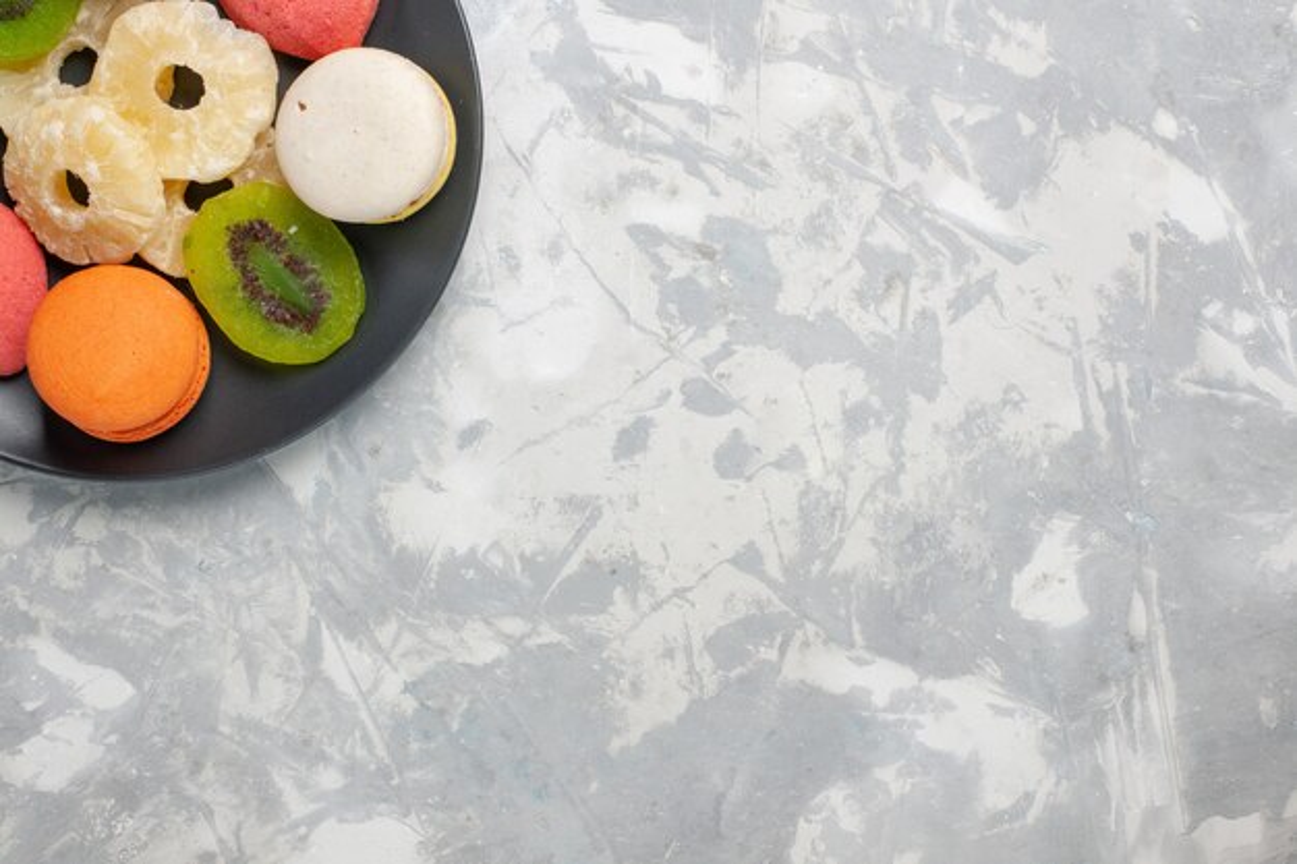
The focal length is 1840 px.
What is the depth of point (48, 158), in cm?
44.9
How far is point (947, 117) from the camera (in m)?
0.510
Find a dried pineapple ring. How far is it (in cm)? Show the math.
Location: (185, 216)
Endpoints: (143, 257), (274, 144)
Apparent span = √((274 − 143)² + (257 − 144)²) = 173 px
Physical span ≈ 4.4 cm
Distance from the camera = focal length × physical span / apparent span = 1840 × 4.4 / 173 = 46.8 cm
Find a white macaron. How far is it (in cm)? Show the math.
Location: (365, 135)
Endpoints: (276, 121), (454, 152)
Apparent span = √((454 − 276)² + (152 − 121)²) = 181 px
Physical span ≈ 4.5 cm
Distance from the camera = focal length × physical span / apparent span = 1840 × 4.5 / 181 = 45.7 cm
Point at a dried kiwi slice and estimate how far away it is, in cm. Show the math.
Location: (274, 274)
Endpoints: (204, 204), (342, 344)
Apparent span = √((342 − 204)² + (344 − 204)²) = 197 px
Physical span ≈ 5.0 cm
Distance from the camera = focal length × physical span / apparent span = 1840 × 5.0 / 197 = 46.7 cm
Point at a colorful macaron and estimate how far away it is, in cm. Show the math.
Location: (119, 353)
Endpoints: (36, 313), (202, 392)
Apparent span = √((202 − 36)² + (392 − 313)²) = 184 px
Physical span ≈ 4.5 cm
Distance from the camera = focal length × physical span / apparent span = 1840 × 4.5 / 184 = 45.0 cm
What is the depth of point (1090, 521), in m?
0.514
